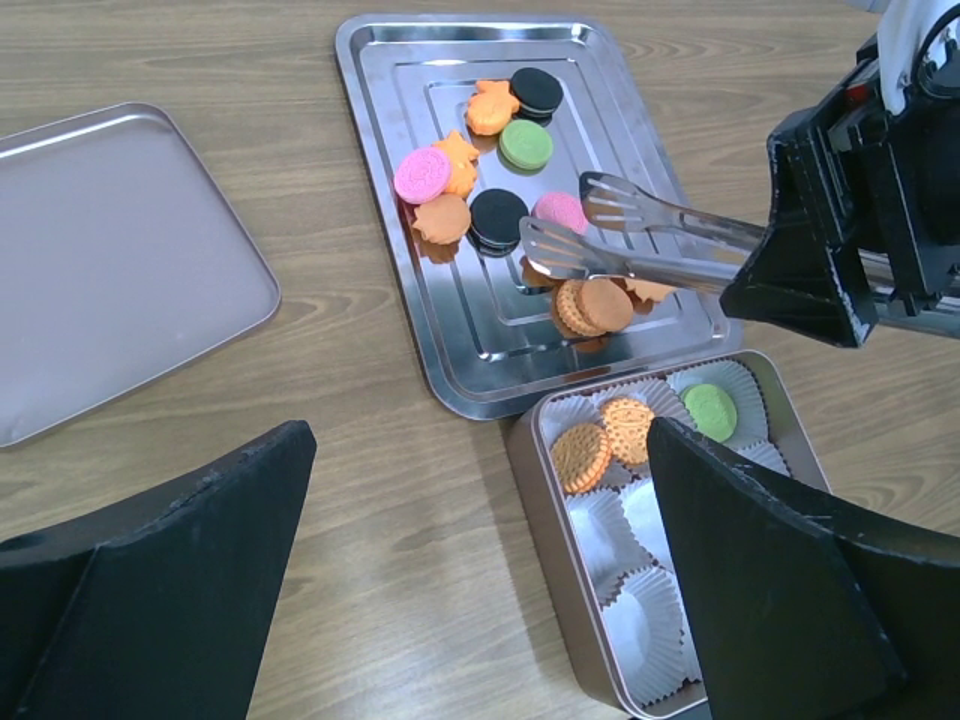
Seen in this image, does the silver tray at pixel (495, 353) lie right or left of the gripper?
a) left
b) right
b)

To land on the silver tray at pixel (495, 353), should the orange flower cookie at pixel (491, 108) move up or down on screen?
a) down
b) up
a)

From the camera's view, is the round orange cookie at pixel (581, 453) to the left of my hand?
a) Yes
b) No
b)

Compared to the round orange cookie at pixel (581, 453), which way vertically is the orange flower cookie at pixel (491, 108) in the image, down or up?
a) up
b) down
a)

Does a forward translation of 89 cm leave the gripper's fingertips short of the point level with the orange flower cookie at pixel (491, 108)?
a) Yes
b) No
b)

